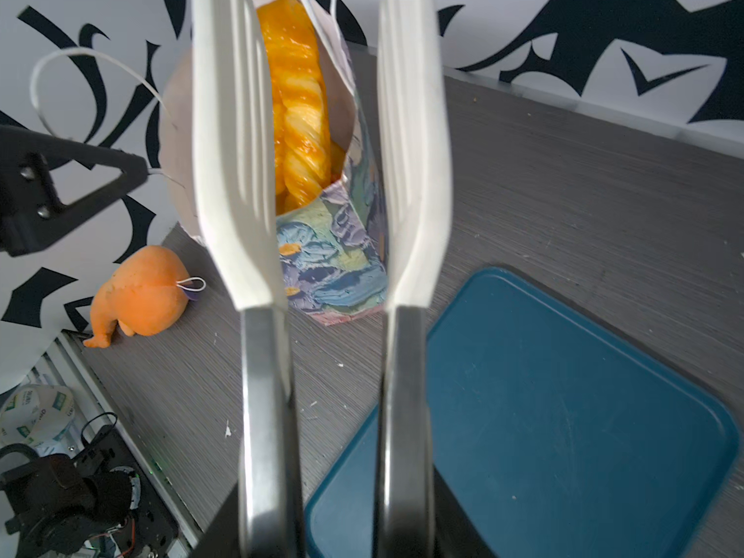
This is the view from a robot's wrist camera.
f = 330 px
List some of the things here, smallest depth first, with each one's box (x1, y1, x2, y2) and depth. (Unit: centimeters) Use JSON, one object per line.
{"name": "blue tray", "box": [306, 268, 739, 558], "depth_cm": 33.4}
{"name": "orange plush toy", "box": [84, 246, 192, 348], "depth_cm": 46.2}

